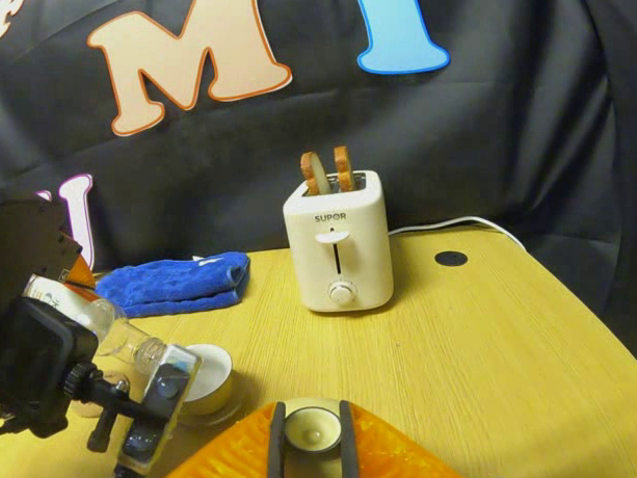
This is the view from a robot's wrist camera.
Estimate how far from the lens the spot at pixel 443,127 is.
About 20.9 inches.
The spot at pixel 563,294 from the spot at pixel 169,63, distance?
About 31.3 inches.
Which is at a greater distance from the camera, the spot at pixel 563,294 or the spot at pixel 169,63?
The spot at pixel 169,63.
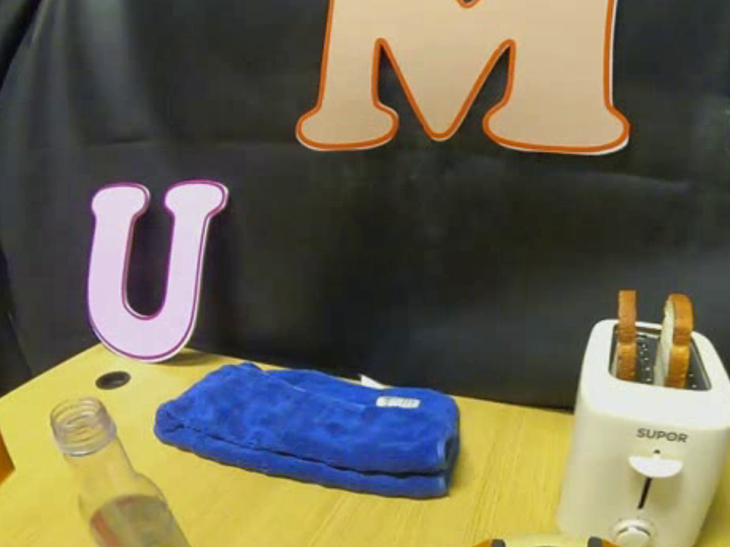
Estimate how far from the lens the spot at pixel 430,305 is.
About 25.1 inches.
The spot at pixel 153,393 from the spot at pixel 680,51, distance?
About 31.7 inches.
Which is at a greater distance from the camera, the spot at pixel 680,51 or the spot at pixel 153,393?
The spot at pixel 153,393.
